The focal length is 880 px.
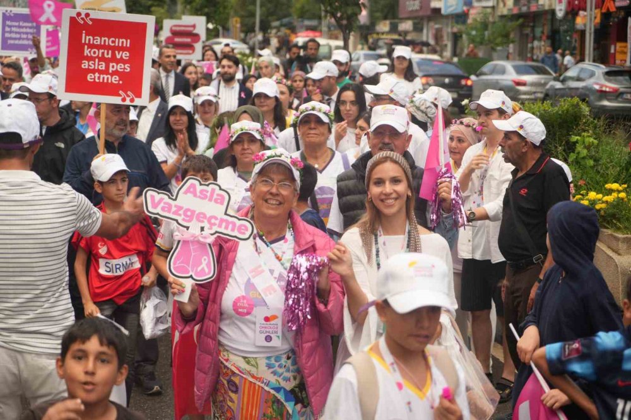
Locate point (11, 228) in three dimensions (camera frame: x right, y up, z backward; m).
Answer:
(-1.41, -0.09, -4.05)

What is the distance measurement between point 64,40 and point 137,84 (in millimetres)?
608

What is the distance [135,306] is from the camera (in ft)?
20.0

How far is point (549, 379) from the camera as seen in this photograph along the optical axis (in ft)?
12.5

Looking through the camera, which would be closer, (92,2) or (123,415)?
(123,415)

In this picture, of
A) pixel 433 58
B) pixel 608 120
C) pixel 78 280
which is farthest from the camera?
pixel 433 58

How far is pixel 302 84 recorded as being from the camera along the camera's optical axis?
14.0 metres

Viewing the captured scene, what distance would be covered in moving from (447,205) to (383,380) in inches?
99.8

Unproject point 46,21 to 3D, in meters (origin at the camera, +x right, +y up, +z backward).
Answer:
(-4.37, 3.07, -14.21)

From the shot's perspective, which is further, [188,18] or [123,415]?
[188,18]

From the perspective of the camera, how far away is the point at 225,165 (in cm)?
682

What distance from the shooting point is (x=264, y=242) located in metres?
4.39

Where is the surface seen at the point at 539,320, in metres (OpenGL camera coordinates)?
(1.09, -0.54, -4.26)

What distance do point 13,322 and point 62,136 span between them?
3.88 metres

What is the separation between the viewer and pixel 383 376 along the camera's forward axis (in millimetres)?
3121

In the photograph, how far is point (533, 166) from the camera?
19.9 feet

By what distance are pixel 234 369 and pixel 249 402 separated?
18cm

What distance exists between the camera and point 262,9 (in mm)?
63031

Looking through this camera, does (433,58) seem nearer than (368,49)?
Yes

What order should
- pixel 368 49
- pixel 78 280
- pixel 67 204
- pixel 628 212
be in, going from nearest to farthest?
pixel 67 204 < pixel 78 280 < pixel 628 212 < pixel 368 49

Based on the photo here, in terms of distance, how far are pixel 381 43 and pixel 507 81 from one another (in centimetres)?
1718

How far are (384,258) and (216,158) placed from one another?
334cm

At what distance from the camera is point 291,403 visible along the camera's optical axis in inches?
169
